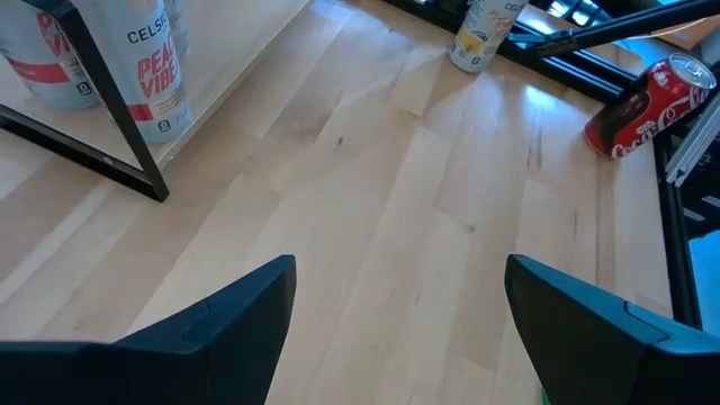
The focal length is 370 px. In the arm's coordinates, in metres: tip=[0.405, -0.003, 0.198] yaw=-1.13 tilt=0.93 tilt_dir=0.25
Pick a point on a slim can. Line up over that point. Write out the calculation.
Slim can: pixel (36, 50)
Where the gripper would land: (310, 367)
Error right in the picture ~ -0.205 m
Error up in the picture ~ 0.168 m
Picture right, in the arm's axes = (cos(yaw), sin(yaw)) = (cos(-1.13), sin(-1.13)) = (0.427, -0.904)
Picture up, in the arm's axes = (-sin(yaw), cos(yaw)) = (0.904, 0.427)
Move = error right * picture right + error up * picture up = -0.205 * (0.427, -0.904) + 0.168 * (0.904, 0.427) = (0.064, 0.257) m
Goal = tip + move = (0.405, -0.003) + (0.064, 0.257) = (0.469, 0.254) m
Distance to move = sqrt(0.064**2 + 0.257**2) = 0.265 m
Lined up already (within 0.02 m)? 0.265 >= 0.02, so no
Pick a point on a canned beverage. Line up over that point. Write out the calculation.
Canned beverage: pixel (671, 89)
Where the gripper would land: (310, 367)
Error right in the picture ~ 0.350 m
Error up in the picture ~ 0.271 m
Picture right, in the arm's axes = (cos(yaw), sin(yaw)) = (cos(-1.13), sin(-1.13)) = (0.427, -0.904)
Picture up, in the arm's axes = (-sin(yaw), cos(yaw)) = (0.904, 0.427)
Move = error right * picture right + error up * picture up = 0.350 * (0.427, -0.904) + 0.271 * (0.904, 0.427) = (0.394, -0.201) m
Goal = tip + move = (0.405, -0.003) + (0.394, -0.201) = (0.799, -0.204) m
Distance to move = sqrt(0.394**2 + (-0.201)**2) = 0.442 m
Lined up already (within 0.02 m)? 0.442 >= 0.02, so no
